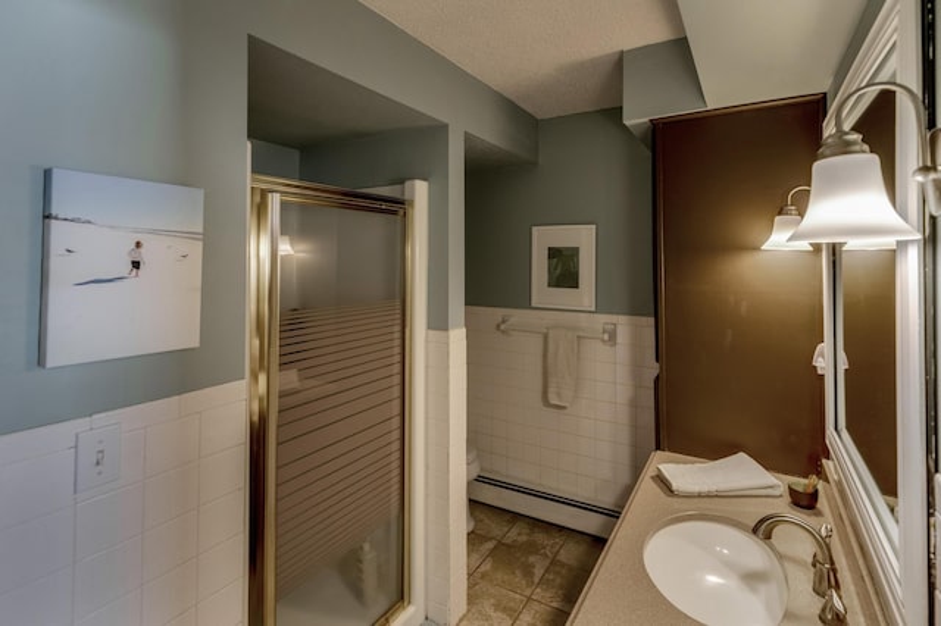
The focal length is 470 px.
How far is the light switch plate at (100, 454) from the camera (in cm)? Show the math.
Edge pixels: (119, 424), (76, 493)
Physical size ≈ 16.4 cm
Apparent size = √((119 − 76)² + (493 − 424)²) = 81 px
Depth = focal length × physical size ÷ apparent size = 470 × 16.4 ÷ 81 = 95.2 cm
